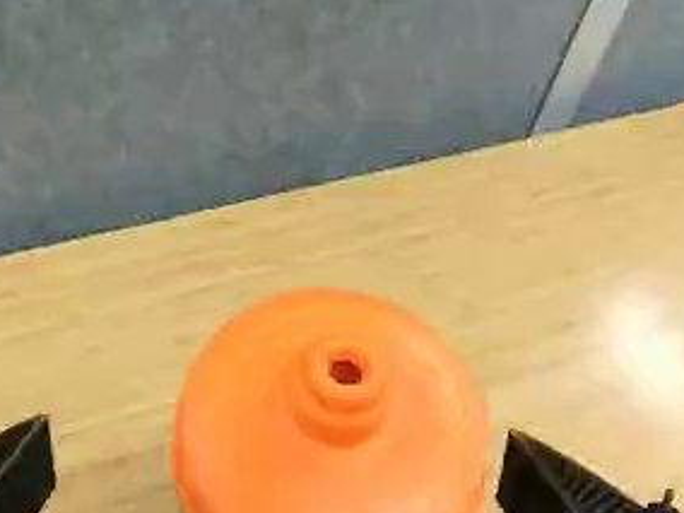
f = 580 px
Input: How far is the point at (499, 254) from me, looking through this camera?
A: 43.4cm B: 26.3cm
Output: A: 43.4cm
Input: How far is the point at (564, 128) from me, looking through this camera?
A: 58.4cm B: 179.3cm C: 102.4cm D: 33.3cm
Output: A: 58.4cm
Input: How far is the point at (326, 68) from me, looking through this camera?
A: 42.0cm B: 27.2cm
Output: A: 42.0cm
